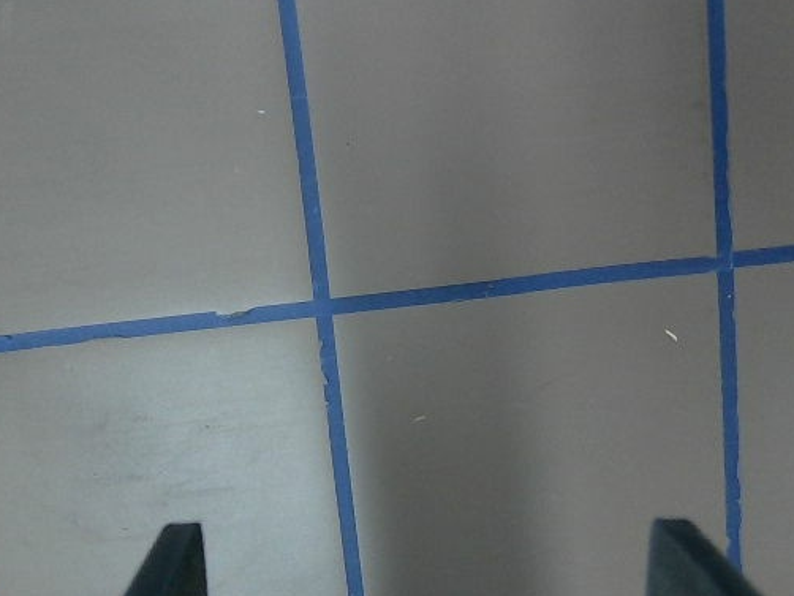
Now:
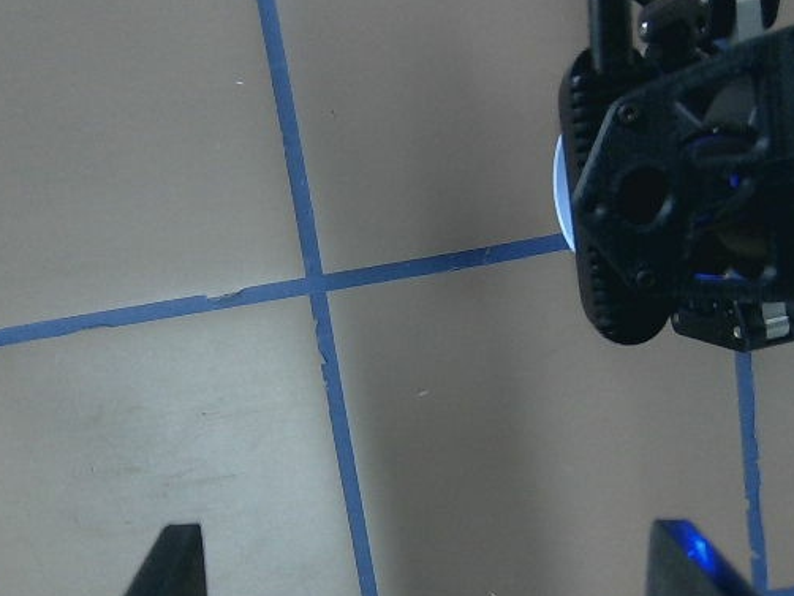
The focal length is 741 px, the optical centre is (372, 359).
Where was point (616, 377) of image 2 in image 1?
[607, 411]
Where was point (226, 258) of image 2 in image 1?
[238, 277]
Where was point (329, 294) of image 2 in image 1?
[335, 318]
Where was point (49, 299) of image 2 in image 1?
[64, 308]
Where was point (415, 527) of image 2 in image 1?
[406, 547]
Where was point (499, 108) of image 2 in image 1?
[507, 148]
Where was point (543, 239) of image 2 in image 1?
[543, 276]
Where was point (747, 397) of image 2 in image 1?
[732, 438]
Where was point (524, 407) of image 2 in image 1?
[517, 436]
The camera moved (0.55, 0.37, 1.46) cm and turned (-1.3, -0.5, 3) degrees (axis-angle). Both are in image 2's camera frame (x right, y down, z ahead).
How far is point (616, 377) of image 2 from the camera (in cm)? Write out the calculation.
Same point in image 1: (607, 411)
Lens distortion: small
With the camera's turn undone = (607, 411) rotated by (1.3, 0.5, -3) degrees = (616, 382)
Parallax in y = 382 - 377 = 5 px, too small to triangulate
Estimated depth ≈ 43.4 cm
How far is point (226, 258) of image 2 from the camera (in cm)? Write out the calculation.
Same point in image 1: (238, 277)
Lens distortion: small
With the camera's turn undone = (238, 277) rotated by (1.3, 0.5, -3) degrees = (240, 267)
Parallax in x = 240 - 226 = 14 px
Pixels from centre = 240 - 372 = -132 px
Depth = (focal length · move right - pixels from centre · move ahead) / parallax = (741 · 0.55 - (-132) · 1.46) / 14 = (407.55 - (-192.72)) / 14 = 600.27 / 14 = 42.9 cm
